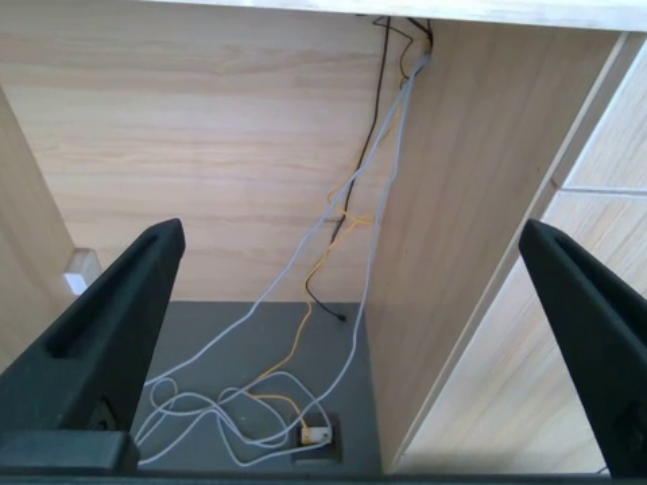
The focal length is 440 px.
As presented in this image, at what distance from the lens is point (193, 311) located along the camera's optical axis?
46.04 inches

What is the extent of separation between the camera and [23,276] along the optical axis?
2.779 feet

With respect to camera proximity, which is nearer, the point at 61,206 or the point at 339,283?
the point at 61,206

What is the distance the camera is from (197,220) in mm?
1013

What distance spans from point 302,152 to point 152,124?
0.283 m

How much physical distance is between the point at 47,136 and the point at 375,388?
2.793 ft

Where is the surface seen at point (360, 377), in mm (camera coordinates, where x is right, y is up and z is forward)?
(86, -324, 1080)

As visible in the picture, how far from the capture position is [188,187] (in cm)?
95.2

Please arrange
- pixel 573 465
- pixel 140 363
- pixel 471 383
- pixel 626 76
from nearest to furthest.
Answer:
pixel 140 363, pixel 626 76, pixel 471 383, pixel 573 465

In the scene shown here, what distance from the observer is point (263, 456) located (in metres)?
0.962

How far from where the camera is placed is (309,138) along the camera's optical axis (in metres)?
0.877

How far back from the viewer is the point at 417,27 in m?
0.734

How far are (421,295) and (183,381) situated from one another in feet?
2.039

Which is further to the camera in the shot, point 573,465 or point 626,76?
point 573,465

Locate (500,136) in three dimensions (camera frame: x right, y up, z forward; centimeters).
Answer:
(18.5, 11.0, 48.2)

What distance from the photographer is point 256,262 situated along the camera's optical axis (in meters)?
1.108

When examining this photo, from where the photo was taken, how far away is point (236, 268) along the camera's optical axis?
1.122 metres

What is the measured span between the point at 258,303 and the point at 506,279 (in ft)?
2.694

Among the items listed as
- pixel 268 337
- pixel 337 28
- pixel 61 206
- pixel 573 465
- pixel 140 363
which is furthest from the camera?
pixel 268 337

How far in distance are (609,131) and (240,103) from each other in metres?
0.629

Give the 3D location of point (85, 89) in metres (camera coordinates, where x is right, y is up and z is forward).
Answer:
(-0.416, 0.267, 0.804)

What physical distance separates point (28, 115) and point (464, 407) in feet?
2.934
